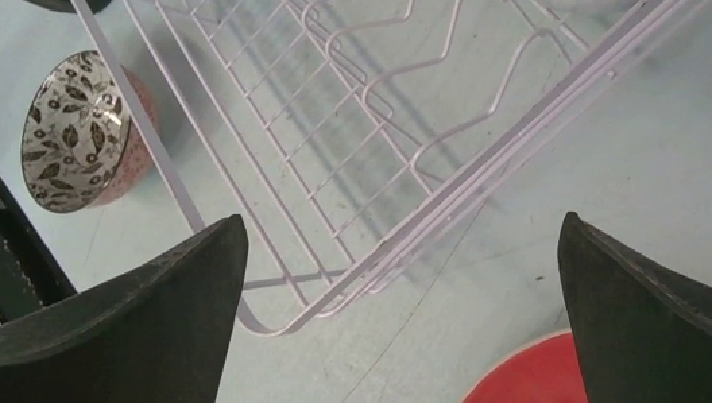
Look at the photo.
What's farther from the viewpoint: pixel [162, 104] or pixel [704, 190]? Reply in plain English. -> Pixel [162, 104] sits farther back.
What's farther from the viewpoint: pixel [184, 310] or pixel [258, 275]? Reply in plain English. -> Pixel [258, 275] sits farther back.
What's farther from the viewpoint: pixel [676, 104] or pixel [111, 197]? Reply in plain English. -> Pixel [111, 197] sits farther back.
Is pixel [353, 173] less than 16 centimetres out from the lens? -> no
